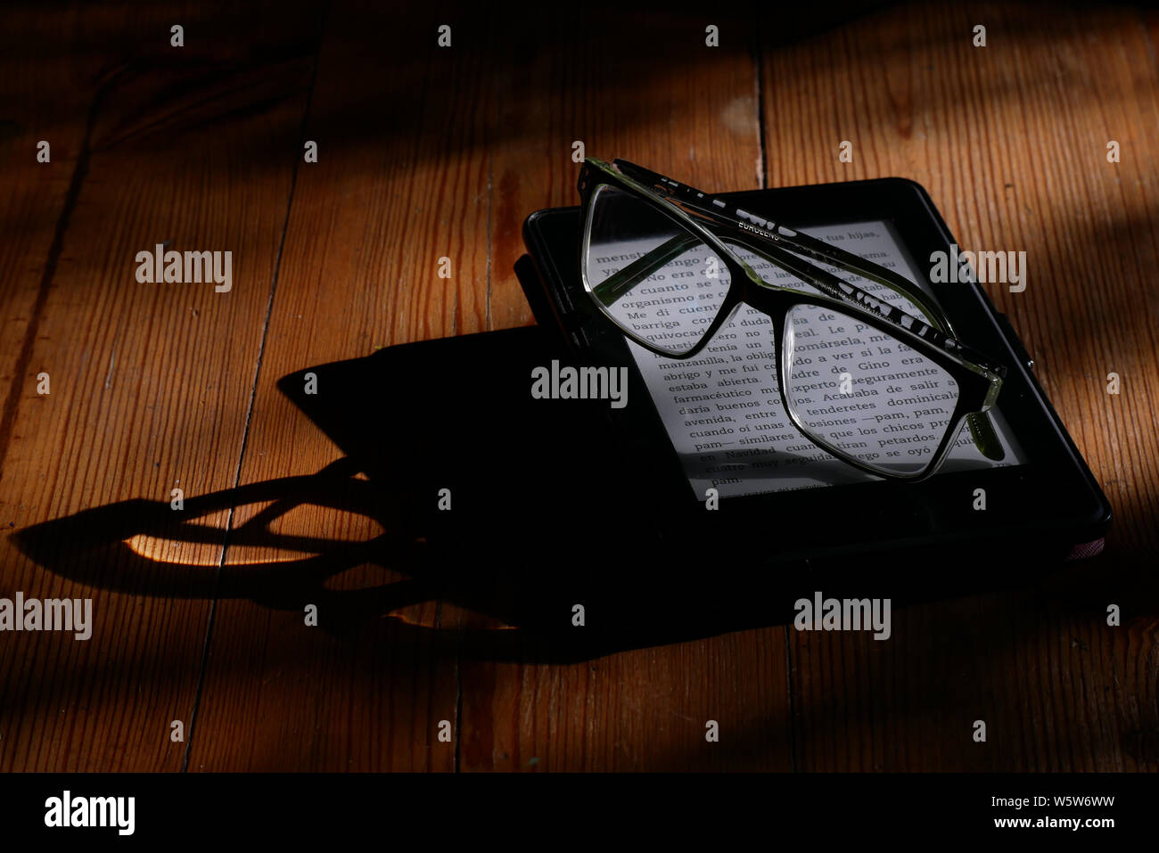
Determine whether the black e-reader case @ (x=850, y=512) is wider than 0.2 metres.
No.
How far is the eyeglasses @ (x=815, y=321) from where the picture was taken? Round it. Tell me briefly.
Close to 0.47 metres.
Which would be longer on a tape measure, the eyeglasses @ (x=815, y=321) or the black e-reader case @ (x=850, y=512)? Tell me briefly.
The black e-reader case, by longest dimension.
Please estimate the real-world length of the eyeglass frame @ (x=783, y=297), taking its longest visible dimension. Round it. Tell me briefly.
Estimated 0.14 metres.
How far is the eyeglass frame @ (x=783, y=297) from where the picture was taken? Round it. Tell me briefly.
The eyeglass frame @ (x=783, y=297) sits about 0.45 metres away.
